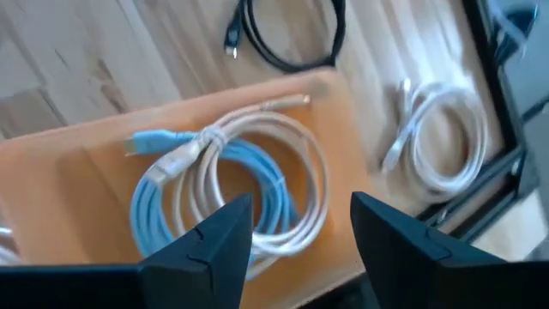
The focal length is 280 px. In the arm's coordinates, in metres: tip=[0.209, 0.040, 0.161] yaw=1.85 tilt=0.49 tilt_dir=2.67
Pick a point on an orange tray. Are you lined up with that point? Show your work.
Orange tray: at (94, 147)
Going straight down, the gripper lands at: (230, 172)
Offset right in the picture ≈ -0.116 m
Offset up in the picture ≈ 0.024 m
Picture right, in the arm's axes = (cos(yaw), sin(yaw)) = (cos(1.85), sin(1.85)) = (-0.276, 0.961)
Picture up, in the arm's axes = (-sin(yaw), cos(yaw)) = (-0.961, -0.276)
Move = offset right × picture right + offset up × picture up = -0.116 × (-0.276, 0.961) + 0.024 × (-0.961, -0.276) = (0.009, -0.118) m
New position = tip + move = (0.209, 0.040) + (0.009, -0.118) = (0.218, -0.078) m
Length of the move = √(0.009² + (-0.118)²) = 0.118 m
Lined up (within 0.02 m)? 0.118 ≥ 0.02, so no
